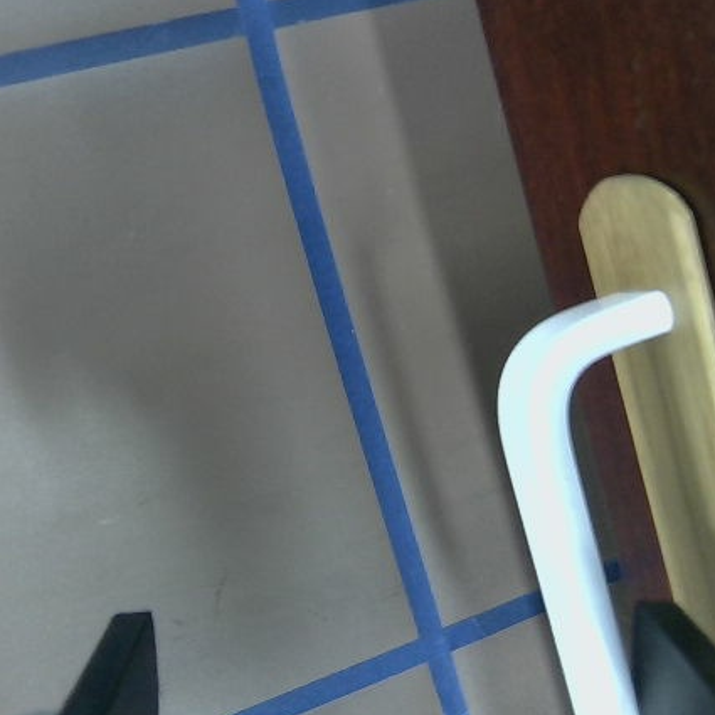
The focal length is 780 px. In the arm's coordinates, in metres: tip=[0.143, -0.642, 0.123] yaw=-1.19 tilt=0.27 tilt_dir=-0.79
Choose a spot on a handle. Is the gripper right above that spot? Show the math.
Handle: at (554, 352)
Spot straight below the gripper: (279, 505)
Gap right in the image ≈ 0.022 m
Gap up in the image ≈ 0.056 m
Image right, in the arm's axes = (cos(yaw), sin(yaw)) = (cos(-1.19), sin(-1.19)) = (0.372, -0.928)
Image up, in the arm's axes = (-sin(yaw), cos(yaw)) = (0.928, 0.372)
Move = gap right · image right + gap up · image up = 0.022 · (0.372, -0.928) + 0.056 · (0.928, 0.372) = (0.060, 0.000) m
Goal = tip + move = (0.143, -0.642) + (0.060, 0.000) = (0.203, -0.642) m
Length of the move = √(0.060² + 0.000²) = 0.060 m
Lined up (within 0.02 m)? 0.060 ≥ 0.02, so no
